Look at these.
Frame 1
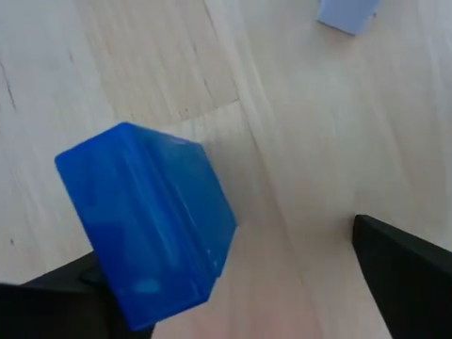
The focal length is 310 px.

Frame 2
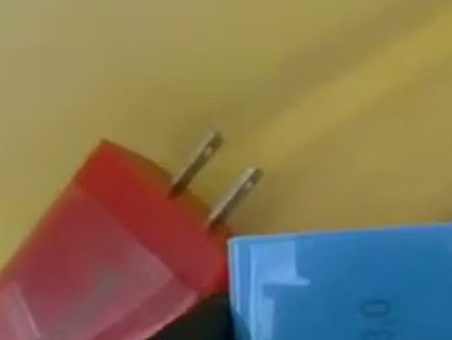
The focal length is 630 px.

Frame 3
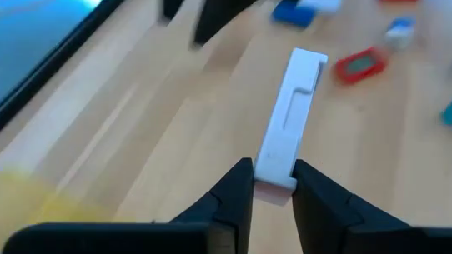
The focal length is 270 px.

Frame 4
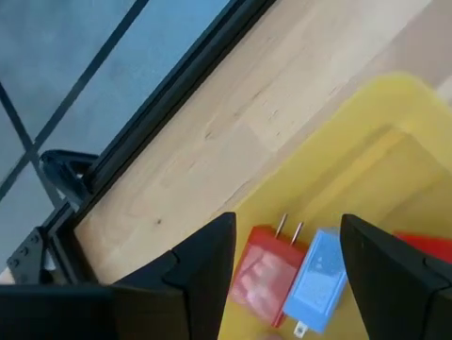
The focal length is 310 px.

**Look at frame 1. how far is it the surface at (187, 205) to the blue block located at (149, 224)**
1.1 cm.

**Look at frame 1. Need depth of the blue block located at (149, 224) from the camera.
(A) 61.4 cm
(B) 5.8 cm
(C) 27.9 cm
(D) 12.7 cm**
(B) 5.8 cm

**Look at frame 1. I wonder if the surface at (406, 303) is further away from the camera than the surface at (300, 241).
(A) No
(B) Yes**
(A) No

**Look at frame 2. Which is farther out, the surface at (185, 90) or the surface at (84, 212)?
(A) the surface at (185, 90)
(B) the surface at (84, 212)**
(A) the surface at (185, 90)

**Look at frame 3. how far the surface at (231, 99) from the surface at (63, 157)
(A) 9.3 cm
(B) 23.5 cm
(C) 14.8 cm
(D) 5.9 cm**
(B) 23.5 cm

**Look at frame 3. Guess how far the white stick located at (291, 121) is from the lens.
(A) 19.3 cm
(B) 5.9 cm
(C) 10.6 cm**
(C) 10.6 cm

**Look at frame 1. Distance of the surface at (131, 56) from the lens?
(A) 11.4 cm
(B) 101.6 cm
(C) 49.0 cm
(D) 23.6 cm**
(A) 11.4 cm

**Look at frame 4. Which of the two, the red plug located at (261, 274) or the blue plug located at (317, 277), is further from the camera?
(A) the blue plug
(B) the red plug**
(B) the red plug

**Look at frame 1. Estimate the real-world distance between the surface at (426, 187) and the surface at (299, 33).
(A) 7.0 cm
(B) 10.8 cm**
(A) 7.0 cm

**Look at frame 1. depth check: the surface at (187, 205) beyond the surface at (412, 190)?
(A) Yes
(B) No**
(B) No

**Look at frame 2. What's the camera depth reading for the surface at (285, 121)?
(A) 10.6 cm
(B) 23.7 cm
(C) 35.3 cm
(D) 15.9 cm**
(D) 15.9 cm

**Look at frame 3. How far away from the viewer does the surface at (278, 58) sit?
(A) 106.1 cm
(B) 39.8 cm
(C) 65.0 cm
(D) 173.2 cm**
(B) 39.8 cm

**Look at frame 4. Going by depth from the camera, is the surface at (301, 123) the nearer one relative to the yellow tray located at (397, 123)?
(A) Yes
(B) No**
(B) No

